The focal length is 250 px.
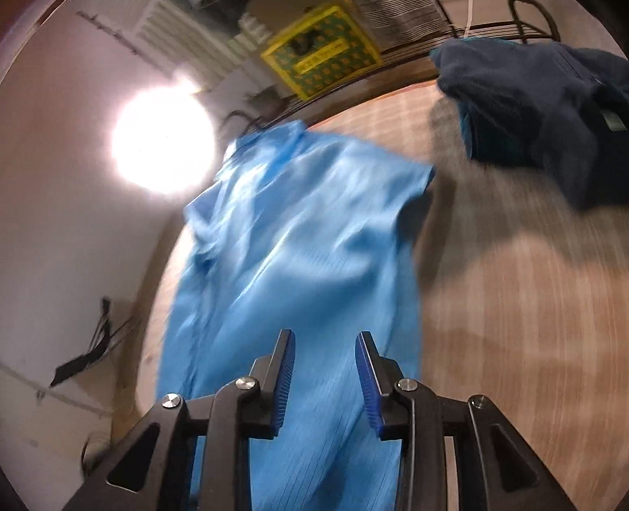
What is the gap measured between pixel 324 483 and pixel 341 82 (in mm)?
1015

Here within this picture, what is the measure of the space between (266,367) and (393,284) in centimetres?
12.3

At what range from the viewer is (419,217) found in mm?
200

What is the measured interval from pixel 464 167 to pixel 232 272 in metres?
0.31

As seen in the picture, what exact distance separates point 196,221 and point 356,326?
0.42m

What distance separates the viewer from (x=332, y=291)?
0.671 ft

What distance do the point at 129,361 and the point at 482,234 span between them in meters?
2.52

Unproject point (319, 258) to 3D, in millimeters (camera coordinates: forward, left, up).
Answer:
(231, -5, -3)

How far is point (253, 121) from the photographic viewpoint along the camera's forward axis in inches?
42.73

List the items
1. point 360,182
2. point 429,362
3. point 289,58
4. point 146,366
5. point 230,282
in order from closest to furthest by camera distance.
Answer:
point 429,362 < point 360,182 < point 230,282 < point 146,366 < point 289,58

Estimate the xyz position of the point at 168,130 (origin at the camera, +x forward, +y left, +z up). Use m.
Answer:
(0.623, 0.459, 0.402)

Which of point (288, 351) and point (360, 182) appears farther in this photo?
point (360, 182)

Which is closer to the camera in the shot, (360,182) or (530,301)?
(530,301)

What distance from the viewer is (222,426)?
0.05 meters

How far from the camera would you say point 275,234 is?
0.31m

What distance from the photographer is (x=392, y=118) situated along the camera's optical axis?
0.976 feet

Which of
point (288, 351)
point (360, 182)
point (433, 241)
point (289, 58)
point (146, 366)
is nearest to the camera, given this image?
point (288, 351)

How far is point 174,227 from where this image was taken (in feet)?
7.54

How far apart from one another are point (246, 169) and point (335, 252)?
36.5 centimetres

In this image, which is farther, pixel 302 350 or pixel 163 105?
pixel 163 105

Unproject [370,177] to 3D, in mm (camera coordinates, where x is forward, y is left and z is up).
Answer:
(251, -59, 83)

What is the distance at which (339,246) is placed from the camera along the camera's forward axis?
0.23 metres

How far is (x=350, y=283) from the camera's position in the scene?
0.652ft
